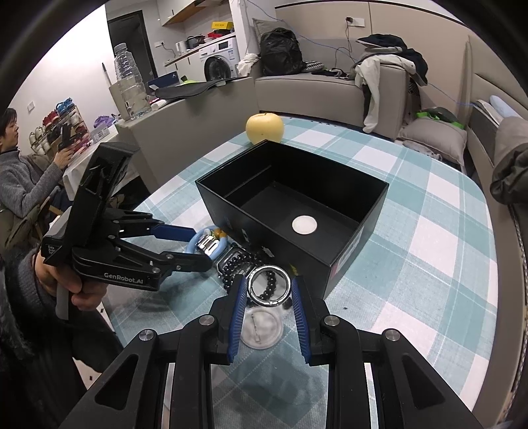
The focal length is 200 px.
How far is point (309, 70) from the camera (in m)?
1.269
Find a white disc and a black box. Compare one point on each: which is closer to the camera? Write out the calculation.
White disc: at (303, 225), depth ≈ 24.2 cm
Black box: at (255, 194), depth ≈ 29.4 cm
Depths: 24.2 < 29.4
Answer: white disc
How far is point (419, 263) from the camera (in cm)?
18.8
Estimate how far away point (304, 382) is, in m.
0.134
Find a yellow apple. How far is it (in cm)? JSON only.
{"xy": [263, 125], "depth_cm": 34.2}
